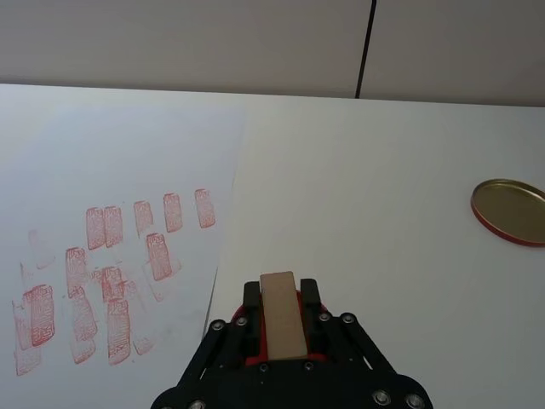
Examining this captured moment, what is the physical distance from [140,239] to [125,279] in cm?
3.3

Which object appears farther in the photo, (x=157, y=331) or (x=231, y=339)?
(x=157, y=331)

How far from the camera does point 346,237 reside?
25.3 cm

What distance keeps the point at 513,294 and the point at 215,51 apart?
0.341 metres

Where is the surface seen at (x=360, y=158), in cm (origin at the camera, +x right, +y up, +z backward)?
(8.3, 4.3, -31.1)

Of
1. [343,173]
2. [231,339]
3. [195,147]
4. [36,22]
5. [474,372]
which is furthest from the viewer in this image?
[36,22]

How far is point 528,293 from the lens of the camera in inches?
8.73

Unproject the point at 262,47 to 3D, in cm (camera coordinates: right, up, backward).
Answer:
(-0.8, 16.4, -34.7)

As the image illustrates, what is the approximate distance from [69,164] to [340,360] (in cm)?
28.9

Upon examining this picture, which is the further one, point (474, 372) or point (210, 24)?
point (210, 24)

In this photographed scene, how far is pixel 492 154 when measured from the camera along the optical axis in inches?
12.39

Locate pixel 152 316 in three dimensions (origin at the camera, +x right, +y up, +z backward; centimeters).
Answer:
(-7.4, -7.0, -20.9)

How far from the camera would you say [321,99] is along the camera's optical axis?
372 mm

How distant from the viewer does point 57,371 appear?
0.187 metres

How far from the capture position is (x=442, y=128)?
0.340m

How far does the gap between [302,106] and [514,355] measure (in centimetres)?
28.0

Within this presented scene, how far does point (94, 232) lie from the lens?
254 mm

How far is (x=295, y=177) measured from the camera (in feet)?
0.965

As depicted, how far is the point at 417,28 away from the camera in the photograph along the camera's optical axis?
32.1 cm

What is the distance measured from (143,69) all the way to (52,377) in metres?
0.314

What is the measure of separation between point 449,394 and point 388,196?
14.9 centimetres

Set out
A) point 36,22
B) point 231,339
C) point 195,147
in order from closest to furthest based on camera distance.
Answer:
1. point 231,339
2. point 195,147
3. point 36,22

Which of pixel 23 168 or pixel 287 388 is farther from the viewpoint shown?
pixel 23 168
